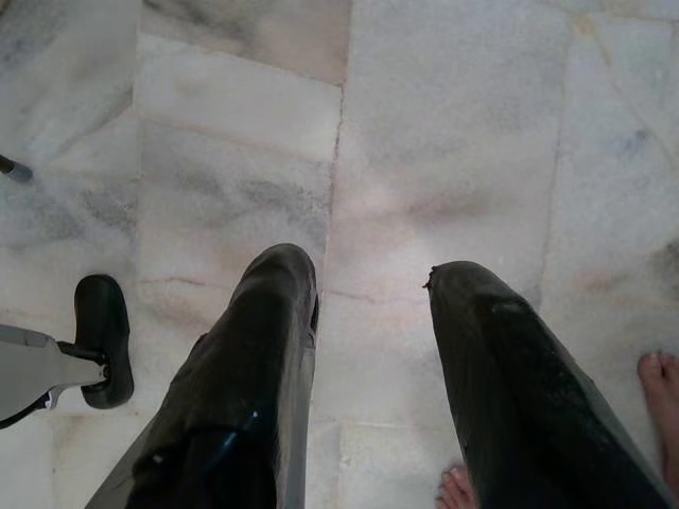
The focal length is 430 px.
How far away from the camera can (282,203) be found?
2.107ft

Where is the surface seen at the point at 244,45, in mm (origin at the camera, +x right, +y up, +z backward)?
(-142, 309, -634)

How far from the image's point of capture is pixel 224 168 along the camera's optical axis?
64.0 centimetres

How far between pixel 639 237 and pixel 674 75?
24.7cm

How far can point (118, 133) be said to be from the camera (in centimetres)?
63.8

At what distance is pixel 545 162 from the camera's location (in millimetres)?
646

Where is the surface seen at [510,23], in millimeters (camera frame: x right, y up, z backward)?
(257, 344, -639)

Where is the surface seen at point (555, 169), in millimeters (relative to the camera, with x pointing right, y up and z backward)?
(327, 126, -646)

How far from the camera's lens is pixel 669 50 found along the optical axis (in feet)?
2.10

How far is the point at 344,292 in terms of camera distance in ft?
2.12

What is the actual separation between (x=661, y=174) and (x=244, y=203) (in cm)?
63.3

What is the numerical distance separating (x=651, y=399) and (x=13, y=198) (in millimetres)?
1010

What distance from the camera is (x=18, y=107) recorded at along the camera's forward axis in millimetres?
640

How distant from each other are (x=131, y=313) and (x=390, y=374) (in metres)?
0.41

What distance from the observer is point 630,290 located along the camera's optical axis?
0.65m

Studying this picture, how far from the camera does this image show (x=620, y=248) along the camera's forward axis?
0.65 metres

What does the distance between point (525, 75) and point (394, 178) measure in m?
0.25

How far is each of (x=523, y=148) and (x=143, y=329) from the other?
63.7 centimetres
